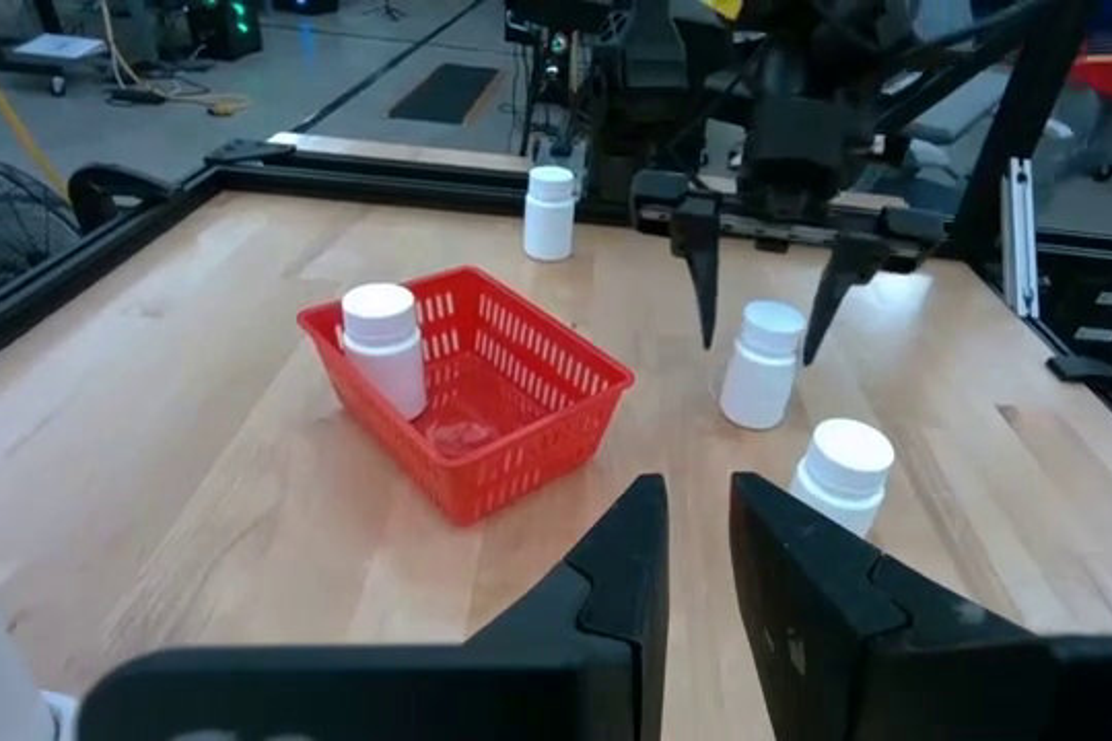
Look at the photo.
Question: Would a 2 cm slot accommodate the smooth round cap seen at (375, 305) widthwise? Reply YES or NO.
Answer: NO

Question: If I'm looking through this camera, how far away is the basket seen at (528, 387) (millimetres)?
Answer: 403 mm

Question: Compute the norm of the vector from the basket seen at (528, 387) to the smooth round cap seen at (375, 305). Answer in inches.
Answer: 4.0 in

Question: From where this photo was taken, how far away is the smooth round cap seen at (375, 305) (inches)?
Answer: 13.5 in

